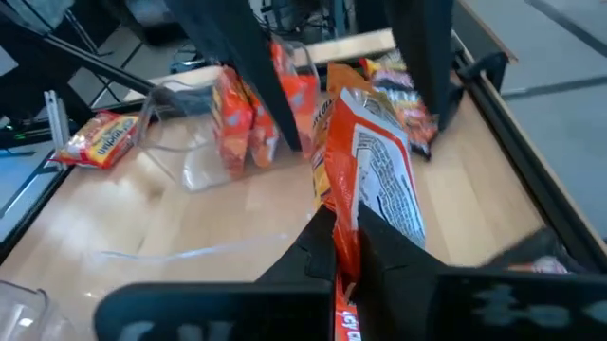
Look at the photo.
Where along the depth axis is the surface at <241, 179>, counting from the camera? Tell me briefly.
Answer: The camera sees the surface at <241, 179> at a depth of 0.455 m.
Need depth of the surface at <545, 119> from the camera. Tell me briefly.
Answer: Measured from the camera, the surface at <545, 119> is 1.469 m away.
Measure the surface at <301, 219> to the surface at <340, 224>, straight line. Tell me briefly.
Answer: The surface at <340, 224> lies at a distance from the surface at <301, 219> of about 0.301 m.
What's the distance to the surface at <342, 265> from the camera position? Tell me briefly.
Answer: Relative to the camera, the surface at <342, 265> sits at a depth of 0.082 m.
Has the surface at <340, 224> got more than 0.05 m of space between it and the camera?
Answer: Yes
